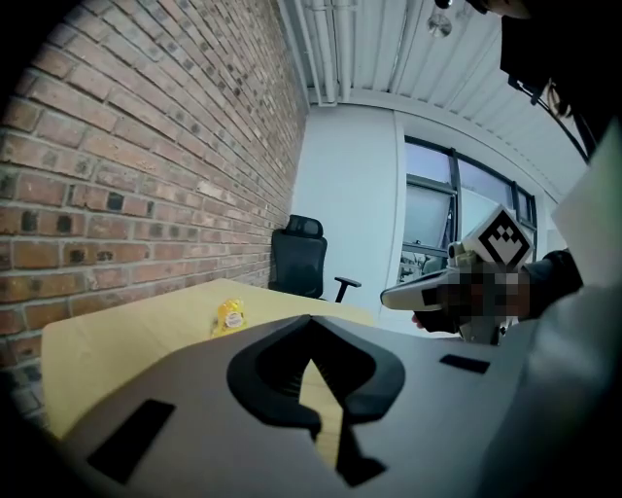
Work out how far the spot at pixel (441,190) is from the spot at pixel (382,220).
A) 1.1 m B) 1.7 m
A
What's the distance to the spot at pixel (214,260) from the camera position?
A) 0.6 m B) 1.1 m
A
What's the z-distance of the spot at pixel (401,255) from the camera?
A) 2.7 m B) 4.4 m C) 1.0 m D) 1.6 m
D
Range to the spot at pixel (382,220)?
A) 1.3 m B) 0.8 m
A
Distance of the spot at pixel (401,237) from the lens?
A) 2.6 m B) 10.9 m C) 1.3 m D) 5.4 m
C
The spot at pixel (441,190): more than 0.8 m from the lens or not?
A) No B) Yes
B
